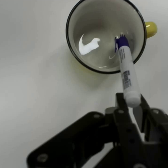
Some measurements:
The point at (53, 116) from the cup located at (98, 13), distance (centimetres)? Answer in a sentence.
Taking depth into account, the point at (53, 116) and the cup located at (98, 13) are 17.1 centimetres apart.
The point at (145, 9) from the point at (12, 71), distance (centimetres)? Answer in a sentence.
Taking depth into account, the point at (145, 9) and the point at (12, 71) are 24.5 centimetres apart.
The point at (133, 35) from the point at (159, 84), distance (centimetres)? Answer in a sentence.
Taking depth into account, the point at (133, 35) and the point at (159, 84) are 11.6 centimetres apart.
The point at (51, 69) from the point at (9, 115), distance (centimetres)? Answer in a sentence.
Taking depth into account, the point at (51, 69) and the point at (9, 115) are 9.6 centimetres apart.
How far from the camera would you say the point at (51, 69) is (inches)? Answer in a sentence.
The z-distance from the camera to the point at (51, 69) is 11.1 inches.
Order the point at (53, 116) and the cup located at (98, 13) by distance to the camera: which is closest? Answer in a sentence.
The point at (53, 116) and the cup located at (98, 13) differ in depth, and the closer of them is the cup located at (98, 13).
